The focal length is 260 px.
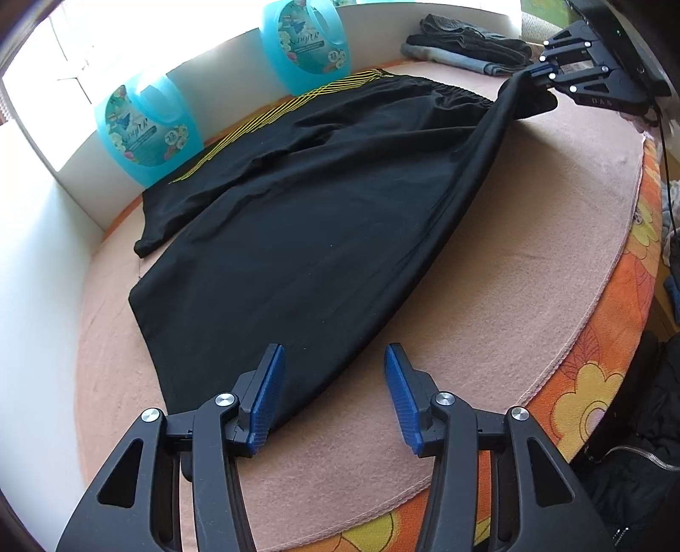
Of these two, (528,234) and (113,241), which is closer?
(528,234)

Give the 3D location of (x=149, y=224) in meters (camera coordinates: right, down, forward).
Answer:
(-0.245, -0.076, 0.279)

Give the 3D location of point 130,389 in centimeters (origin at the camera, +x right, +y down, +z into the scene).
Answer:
(-17.2, 9.1, 15.7)

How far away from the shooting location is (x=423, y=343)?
12.4cm

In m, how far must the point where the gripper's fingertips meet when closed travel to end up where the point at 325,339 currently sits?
0.008

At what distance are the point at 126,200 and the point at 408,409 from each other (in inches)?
24.30

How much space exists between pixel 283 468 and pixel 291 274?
11.6 cm

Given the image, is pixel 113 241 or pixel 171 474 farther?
pixel 113 241

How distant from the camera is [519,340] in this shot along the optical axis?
0.356 feet

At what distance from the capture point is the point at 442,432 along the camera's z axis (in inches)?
2.46

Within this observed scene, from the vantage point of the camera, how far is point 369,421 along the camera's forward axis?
0.111 metres

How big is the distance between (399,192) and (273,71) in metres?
0.456

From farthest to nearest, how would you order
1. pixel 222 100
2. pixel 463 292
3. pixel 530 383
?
pixel 222 100, pixel 463 292, pixel 530 383

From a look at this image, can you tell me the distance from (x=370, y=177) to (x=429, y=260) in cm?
9.4

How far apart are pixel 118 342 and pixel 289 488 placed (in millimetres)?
219

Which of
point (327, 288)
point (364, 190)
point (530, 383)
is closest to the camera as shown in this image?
point (530, 383)

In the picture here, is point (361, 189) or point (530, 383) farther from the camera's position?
point (361, 189)

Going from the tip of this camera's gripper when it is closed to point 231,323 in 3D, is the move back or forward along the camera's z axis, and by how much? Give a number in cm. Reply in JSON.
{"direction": "forward", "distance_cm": 2.8}

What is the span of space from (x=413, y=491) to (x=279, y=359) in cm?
9.0

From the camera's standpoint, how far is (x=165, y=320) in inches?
6.88

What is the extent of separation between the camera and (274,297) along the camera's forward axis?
0.160 m

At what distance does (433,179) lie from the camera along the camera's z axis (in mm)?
176

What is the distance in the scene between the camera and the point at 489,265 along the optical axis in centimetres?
13.5

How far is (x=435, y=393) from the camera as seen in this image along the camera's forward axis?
0.075m

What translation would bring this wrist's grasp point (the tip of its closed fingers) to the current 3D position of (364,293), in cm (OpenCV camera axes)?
(1.7, -2.8, 1.4)

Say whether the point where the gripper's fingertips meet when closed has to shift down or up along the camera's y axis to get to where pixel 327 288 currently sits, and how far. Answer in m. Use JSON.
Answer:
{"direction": "up", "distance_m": 0.031}

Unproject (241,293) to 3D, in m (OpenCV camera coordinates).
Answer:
(-0.062, 0.008, 0.169)
